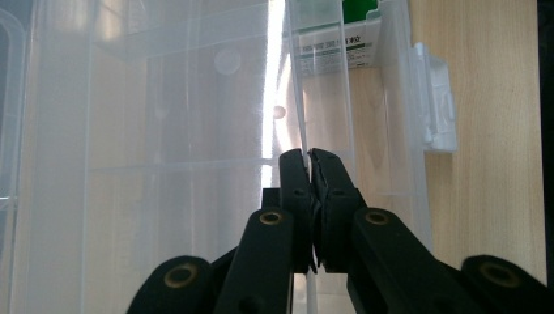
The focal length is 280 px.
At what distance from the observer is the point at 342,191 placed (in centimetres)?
8.0

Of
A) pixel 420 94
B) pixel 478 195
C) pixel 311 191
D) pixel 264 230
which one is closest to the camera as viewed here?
pixel 264 230

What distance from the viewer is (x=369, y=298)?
2.66 inches

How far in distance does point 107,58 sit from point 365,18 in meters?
0.197

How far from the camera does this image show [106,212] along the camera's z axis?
0.694 feet

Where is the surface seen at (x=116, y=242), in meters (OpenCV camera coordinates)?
(-0.118, 0.064, 0.208)

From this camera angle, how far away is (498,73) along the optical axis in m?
0.246

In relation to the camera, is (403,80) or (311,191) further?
(403,80)

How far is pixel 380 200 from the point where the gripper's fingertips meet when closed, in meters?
0.174

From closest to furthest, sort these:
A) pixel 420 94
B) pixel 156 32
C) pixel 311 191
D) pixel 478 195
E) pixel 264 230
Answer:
pixel 264 230 → pixel 311 191 → pixel 420 94 → pixel 156 32 → pixel 478 195

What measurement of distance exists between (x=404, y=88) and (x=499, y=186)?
14.0 centimetres

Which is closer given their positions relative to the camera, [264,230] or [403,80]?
[264,230]

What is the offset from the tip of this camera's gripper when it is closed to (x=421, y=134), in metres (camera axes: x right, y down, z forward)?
(0.077, -0.020, 0.058)

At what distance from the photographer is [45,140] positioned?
0.218 metres

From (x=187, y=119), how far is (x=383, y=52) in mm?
174

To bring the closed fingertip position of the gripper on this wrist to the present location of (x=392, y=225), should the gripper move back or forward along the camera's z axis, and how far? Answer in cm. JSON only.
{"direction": "back", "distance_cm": 4.4}

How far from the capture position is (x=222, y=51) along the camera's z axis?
189mm

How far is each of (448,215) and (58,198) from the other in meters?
0.318

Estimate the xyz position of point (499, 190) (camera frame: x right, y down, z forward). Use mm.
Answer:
(189, 29, 237)

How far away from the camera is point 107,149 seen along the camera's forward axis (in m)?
0.213

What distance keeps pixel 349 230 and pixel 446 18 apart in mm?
275

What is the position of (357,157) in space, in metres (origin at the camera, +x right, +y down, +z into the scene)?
(0.077, 0.002, 0.269)

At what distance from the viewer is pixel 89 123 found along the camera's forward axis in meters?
0.215

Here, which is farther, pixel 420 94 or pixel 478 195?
pixel 478 195

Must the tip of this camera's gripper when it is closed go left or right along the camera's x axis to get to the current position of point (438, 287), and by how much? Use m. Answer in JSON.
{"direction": "right", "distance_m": 0.018}

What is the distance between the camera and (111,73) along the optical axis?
214 mm

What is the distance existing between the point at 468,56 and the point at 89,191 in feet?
1.112
